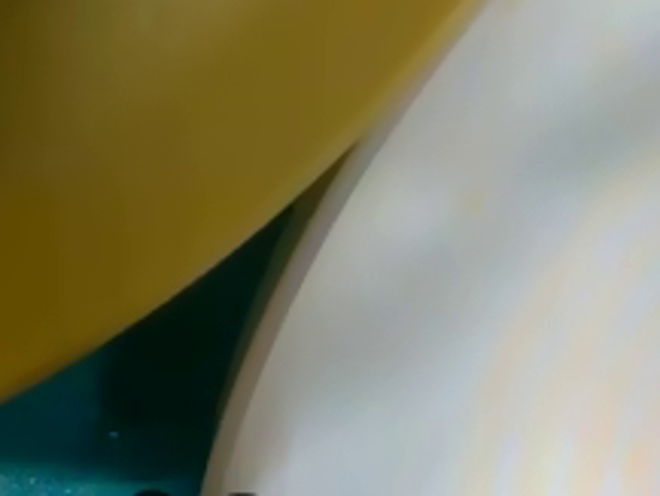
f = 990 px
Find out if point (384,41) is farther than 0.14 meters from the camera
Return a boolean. false
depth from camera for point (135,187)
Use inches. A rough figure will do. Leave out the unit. 3
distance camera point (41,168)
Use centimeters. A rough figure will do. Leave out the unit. 8
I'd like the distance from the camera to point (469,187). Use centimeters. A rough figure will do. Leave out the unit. 10
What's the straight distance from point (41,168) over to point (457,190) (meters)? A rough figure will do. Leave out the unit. 0.04
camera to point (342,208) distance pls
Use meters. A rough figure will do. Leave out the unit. 0.09
